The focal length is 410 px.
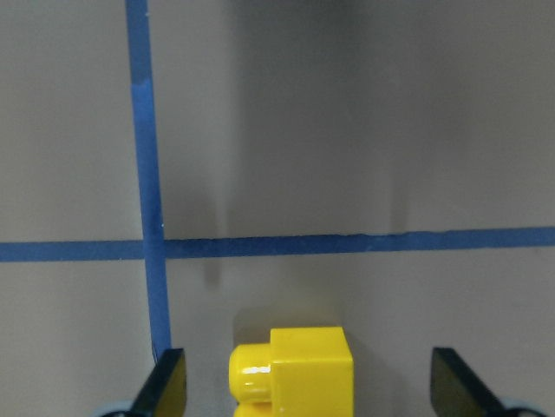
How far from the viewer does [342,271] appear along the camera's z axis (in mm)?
212

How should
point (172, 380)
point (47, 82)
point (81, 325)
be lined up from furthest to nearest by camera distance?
point (81, 325) > point (47, 82) > point (172, 380)

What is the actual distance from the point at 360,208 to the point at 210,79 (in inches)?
3.82

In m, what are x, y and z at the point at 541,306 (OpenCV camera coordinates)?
(0.139, 0.053, 0.218)

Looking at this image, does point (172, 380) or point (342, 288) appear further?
point (342, 288)

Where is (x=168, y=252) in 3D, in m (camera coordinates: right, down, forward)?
(-0.060, 0.023, 0.209)

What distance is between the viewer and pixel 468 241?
21.1 cm

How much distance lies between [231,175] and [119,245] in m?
0.068

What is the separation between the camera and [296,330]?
211 millimetres

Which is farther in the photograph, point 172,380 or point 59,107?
point 59,107

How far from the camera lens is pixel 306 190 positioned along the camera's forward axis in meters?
0.204

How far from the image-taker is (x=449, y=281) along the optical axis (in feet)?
0.703

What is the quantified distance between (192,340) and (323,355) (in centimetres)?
7.4

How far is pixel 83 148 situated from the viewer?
0.198 meters

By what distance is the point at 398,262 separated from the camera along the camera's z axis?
0.695 ft

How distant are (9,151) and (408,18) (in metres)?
0.202

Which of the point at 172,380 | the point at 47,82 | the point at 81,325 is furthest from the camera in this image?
the point at 81,325

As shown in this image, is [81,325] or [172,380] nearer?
[172,380]

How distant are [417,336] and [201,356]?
118 millimetres

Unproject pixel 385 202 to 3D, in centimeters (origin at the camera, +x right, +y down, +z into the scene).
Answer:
(5.1, -0.3, 20.6)

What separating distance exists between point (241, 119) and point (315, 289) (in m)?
0.095

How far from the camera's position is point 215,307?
0.214 metres

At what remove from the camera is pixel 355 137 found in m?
0.200
